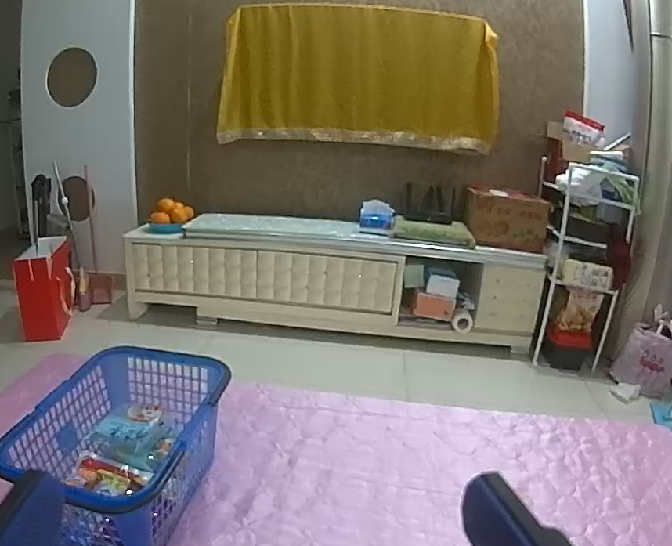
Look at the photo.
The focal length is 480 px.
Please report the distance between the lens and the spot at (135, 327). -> ~189 centimetres
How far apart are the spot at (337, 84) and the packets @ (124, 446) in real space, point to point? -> ~177 centimetres
